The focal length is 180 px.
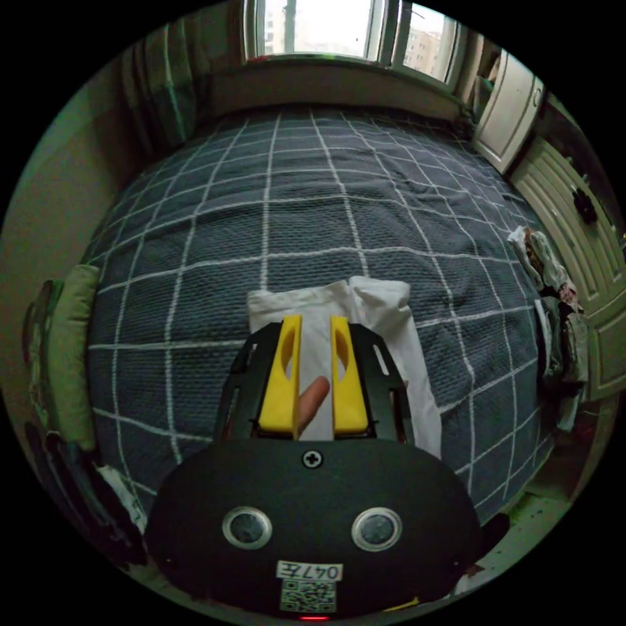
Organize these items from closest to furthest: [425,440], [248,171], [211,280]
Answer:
[425,440] → [211,280] → [248,171]

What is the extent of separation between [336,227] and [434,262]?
0.24m

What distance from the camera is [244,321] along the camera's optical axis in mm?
285

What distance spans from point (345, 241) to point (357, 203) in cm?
13.6

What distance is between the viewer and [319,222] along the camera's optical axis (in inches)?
14.39

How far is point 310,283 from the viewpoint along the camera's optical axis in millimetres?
316

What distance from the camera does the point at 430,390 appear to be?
0.839 ft

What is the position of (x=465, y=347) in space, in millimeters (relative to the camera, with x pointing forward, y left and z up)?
(302, -311, -61)

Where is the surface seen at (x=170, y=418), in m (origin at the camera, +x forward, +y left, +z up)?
(0.232, 0.256, -0.179)

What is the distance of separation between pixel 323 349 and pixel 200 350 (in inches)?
8.00

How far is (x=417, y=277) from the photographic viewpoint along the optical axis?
338 millimetres

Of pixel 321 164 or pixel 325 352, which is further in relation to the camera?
pixel 321 164

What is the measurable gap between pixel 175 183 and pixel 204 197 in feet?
0.81

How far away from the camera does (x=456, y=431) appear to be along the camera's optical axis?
24.7 cm

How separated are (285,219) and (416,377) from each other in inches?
15.73

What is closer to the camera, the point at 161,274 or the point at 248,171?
the point at 161,274

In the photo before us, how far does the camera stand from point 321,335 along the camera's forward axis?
10.84 inches

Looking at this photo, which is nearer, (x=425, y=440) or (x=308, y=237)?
(x=425, y=440)

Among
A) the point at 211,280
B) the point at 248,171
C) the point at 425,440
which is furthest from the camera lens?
the point at 248,171

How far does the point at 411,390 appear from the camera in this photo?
0.24 metres

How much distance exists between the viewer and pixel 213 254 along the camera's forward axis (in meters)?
0.33

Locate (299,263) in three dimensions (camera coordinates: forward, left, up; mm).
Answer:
(329, 29, 101)

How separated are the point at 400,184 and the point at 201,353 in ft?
2.25
